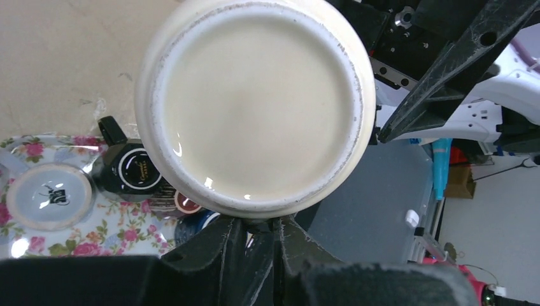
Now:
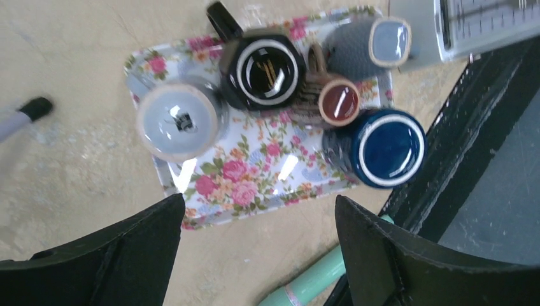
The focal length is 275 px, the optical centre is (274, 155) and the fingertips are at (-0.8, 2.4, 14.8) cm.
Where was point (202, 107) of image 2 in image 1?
[80, 185]
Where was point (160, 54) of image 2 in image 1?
[41, 141]
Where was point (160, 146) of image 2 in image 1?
[27, 214]
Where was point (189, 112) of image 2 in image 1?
[66, 188]
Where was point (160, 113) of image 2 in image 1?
[37, 185]
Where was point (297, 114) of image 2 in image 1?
[157, 205]
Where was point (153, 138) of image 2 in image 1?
[21, 206]
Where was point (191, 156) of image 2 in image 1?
[56, 225]
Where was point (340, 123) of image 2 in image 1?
[190, 211]
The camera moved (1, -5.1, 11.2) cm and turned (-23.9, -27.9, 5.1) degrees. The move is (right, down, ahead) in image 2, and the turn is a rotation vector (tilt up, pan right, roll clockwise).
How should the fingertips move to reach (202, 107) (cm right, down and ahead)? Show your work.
Same point in image 1: (80, 185)
Lens distortion: small
Without the rotation = (80, 185) rotated by (23.9, 27.9, -5.1) degrees = (235, 80)
Disparity in x = 235 − 202 = 33 px
Pixels from centre = 235 − 274 = -39 px
Depth = (focal length × move right − pixels from centre × move ahead) ÷ disparity = (275 × 1 − (-39) × 11.2) ÷ 33 = (275 − (-436.8)) ÷ 33 = 711.8 ÷ 33 = 21.6 cm
Right of the camera = (x − centre x) × depth ÷ focal length = (202 − 274) × 21.6 ÷ 275 = -5.7 cm
Down from the camera = (y − centre y) × depth ÷ focal length = (107 − 155) × 21.6 ÷ 275 = -3.8 cm
Offset = (right, down, depth) − fingertips = (-5.7, -3.8, 21.6) − (-0.8, 2.4, 14.8) = (-4.9, -6.2, 6.8) cm
Is that point where the fingertips would close? no
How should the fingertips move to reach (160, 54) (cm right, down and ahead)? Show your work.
Same point in image 1: (41, 141)
Lens distortion: small
Without the rotation = (41, 141) rotated by (23.9, 27.9, -5.1) degrees = (199, 46)
Disparity in x = 199 − 160 = 39 px
Pixels from centre = 199 − 274 = -75 px
Depth = (focal length × move right − pixels from centre × move ahead) ÷ disparity = (275 × 1 − (-75) × 11.2) ÷ 39 = (275 − (-840)) ÷ 39 = 1115 ÷ 39 = 28.6 cm
Right of the camera = (x − centre x) × depth ÷ focal length = (160 − 274) × 28.6 ÷ 275 = -11.9 cm
Down from the camera = (y − centre y) × depth ÷ focal length = (54 − 155) × 28.6 ÷ 275 = -10.5 cm
Offset = (right, down, depth) − fingertips = (-11.9, -10.5, 28.6) − (-0.8, 2.4, 14.8) = (-11.1, -12.9, 13.8) cm
Is that point where the fingertips would close? no
